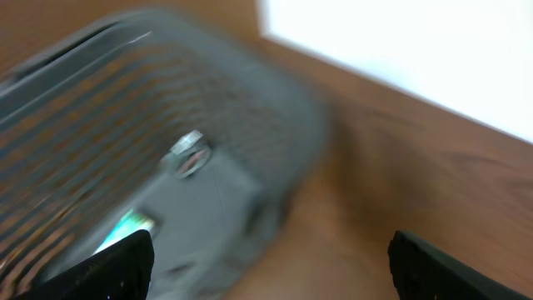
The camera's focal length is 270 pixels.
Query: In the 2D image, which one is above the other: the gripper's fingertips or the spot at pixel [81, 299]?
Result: the gripper's fingertips
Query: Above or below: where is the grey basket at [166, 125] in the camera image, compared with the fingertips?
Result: above
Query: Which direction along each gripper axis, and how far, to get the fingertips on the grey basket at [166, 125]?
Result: 16.5 cm left; 8.3 cm down; 33.7 cm forward
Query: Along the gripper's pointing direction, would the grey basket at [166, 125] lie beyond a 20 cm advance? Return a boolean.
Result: true
